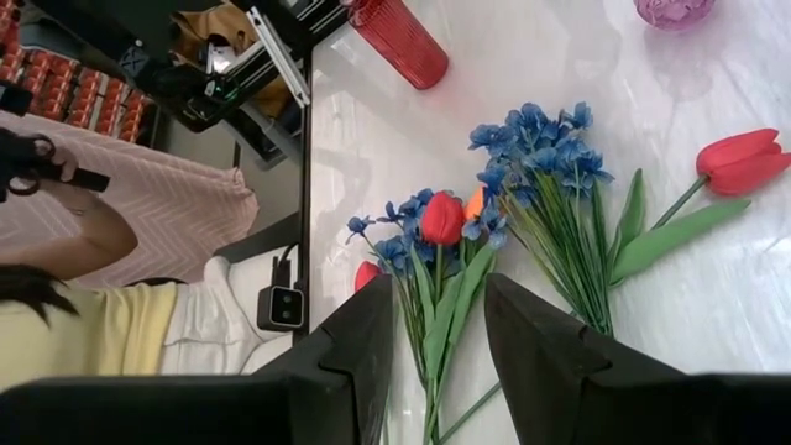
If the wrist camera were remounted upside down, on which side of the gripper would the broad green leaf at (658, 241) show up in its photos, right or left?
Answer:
left
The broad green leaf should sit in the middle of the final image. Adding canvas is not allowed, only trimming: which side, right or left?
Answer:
left
